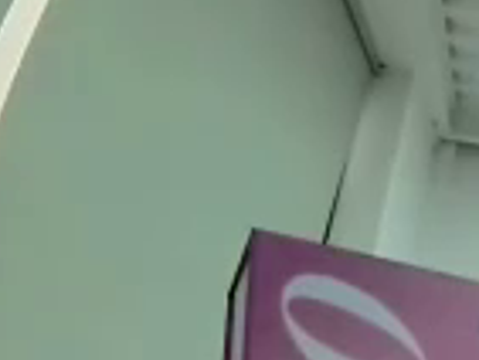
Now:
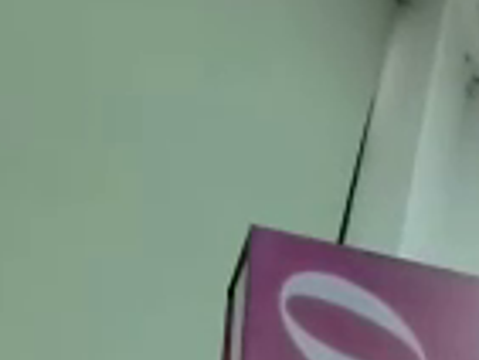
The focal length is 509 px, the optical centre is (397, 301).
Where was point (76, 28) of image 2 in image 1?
[116, 124]
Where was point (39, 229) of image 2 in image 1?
[82, 282]
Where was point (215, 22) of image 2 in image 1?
[219, 110]
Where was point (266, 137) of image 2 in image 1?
[254, 202]
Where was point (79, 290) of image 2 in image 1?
[107, 330]
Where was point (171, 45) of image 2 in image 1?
[185, 133]
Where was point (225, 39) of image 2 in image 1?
[226, 123]
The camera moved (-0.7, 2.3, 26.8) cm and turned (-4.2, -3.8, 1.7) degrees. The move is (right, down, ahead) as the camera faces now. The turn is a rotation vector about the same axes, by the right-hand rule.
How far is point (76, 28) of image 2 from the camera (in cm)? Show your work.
In image 1: (116, 124)
Lens distortion: too large to triangulate
Estimated depth ~ 69.4 cm
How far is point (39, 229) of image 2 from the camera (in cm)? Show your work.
In image 1: (82, 282)
Lens distortion: too large to triangulate
Estimated depth ~ 71.6 cm
